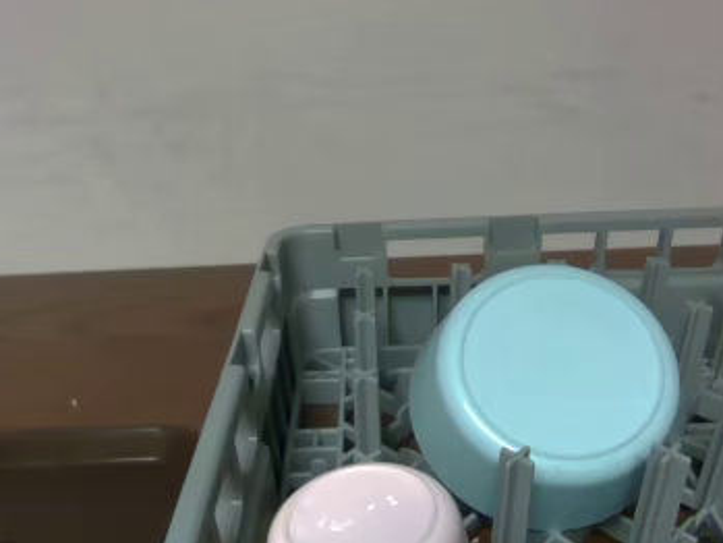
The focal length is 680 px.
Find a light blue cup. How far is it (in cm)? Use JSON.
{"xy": [547, 374], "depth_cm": 26.6}
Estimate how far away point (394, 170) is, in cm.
56.9
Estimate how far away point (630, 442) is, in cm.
25.1
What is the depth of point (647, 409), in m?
0.255
